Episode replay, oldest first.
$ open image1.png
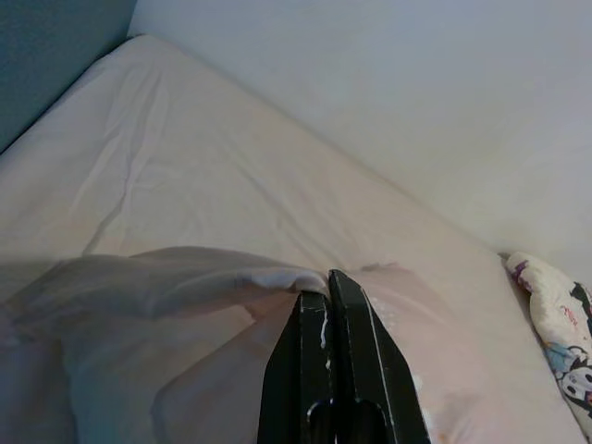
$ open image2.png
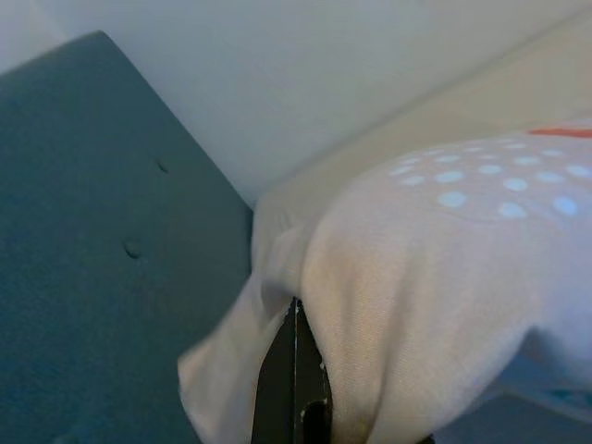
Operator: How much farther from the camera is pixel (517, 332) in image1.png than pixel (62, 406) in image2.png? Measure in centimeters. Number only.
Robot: 73.4
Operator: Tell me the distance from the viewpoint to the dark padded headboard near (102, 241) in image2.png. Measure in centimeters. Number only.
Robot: 38.5
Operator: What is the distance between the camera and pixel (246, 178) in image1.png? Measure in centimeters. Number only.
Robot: 65.5
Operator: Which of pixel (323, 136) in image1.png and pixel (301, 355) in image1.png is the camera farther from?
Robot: pixel (323, 136) in image1.png
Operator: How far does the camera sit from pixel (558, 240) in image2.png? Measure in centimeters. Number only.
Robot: 8.9
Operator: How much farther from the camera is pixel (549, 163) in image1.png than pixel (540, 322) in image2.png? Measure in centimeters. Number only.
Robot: 89.7
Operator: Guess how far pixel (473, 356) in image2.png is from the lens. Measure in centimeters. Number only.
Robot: 7.0
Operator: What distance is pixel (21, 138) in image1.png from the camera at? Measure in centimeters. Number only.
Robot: 42.6
